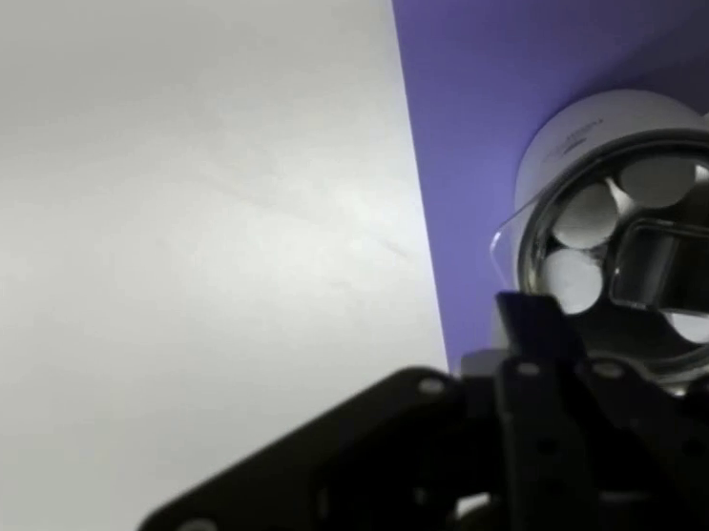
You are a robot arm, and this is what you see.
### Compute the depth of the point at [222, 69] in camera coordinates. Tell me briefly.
Roughly 31.5 centimetres.

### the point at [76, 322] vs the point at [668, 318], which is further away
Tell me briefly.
Probably the point at [76, 322].

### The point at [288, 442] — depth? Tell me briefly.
Looks like 10.6 centimetres.

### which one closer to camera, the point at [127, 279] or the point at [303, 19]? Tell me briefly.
Should be the point at [303, 19].

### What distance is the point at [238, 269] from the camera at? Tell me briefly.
I'd estimate 35.0 centimetres.

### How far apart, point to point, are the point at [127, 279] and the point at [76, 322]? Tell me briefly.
Estimated: 4.2 centimetres.

